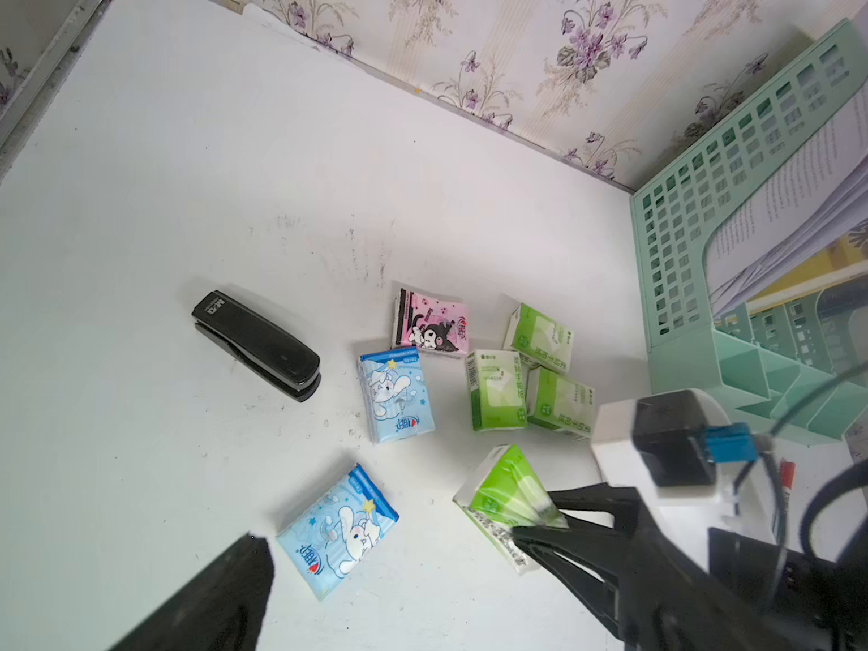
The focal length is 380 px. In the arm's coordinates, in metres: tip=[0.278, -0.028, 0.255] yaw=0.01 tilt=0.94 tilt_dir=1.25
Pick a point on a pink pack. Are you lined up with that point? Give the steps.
Pink pack: pixel (430, 320)
Where the gripper would land if it went straight down: (331, 523)
Error right in the image ≈ 0.073 m
Error up in the image ≈ 0.165 m
Image right, in the arm's axes = (cos(yaw), sin(yaw)) = (cos(0.01), sin(0.01)) = (1.000, 0.010)
Image up, in the arm's axes = (-sin(yaw), cos(yaw)) = (-0.010, 1.000)
Move = error right × image right + error up × image up = 0.073 × (1.000, 0.010) + 0.165 × (-0.010, 1.000) = (0.071, 0.166) m
New position = tip + move = (0.278, -0.028) + (0.071, 0.166) = (0.349, 0.138) m
Distance to move = √(0.071² + 0.166²) = 0.181 m
Lined up (within 0.02 m)? 0.181 ≥ 0.02, so no
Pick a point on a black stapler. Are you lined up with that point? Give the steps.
Black stapler: pixel (257, 347)
Where the gripper would land if it went straight down: (331, 523)
Error right in the image ≈ -0.070 m
Error up in the image ≈ 0.115 m
Image right, in the arm's axes = (cos(yaw), sin(yaw)) = (cos(0.01), sin(0.01)) = (1.000, 0.010)
Image up, in the arm's axes = (-sin(yaw), cos(yaw)) = (-0.010, 1.000)
Move = error right × image right + error up × image up = -0.070 × (1.000, 0.010) + 0.115 × (-0.010, 1.000) = (-0.071, 0.114) m
New position = tip + move = (0.278, -0.028) + (-0.071, 0.114) = (0.207, 0.086) m
Distance to move = √((-0.071)² + 0.114²) = 0.134 m
Lined up (within 0.02 m)? 0.134 ≥ 0.02, so no
